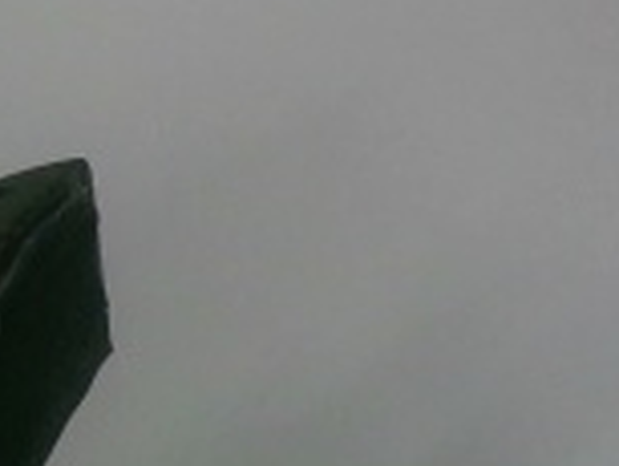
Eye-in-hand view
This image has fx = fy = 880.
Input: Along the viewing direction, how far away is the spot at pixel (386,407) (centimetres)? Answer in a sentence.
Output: In camera coordinates, the spot at pixel (386,407) has a depth of 18.4 centimetres.
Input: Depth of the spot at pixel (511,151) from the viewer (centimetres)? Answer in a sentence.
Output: The estimated depth of the spot at pixel (511,151) from the camera is 23.0 centimetres.
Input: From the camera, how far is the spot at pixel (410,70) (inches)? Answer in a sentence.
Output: The spot at pixel (410,70) sits 9.8 inches from the camera.
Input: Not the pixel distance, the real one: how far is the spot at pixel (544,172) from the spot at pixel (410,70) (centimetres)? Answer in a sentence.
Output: The distance of the spot at pixel (544,172) from the spot at pixel (410,70) is about 5.0 centimetres.
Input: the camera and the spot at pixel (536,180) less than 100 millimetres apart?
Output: No
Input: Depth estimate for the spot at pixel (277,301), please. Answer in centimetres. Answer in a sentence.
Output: Along the camera's viewing axis, the spot at pixel (277,301) is 19.9 centimetres out.
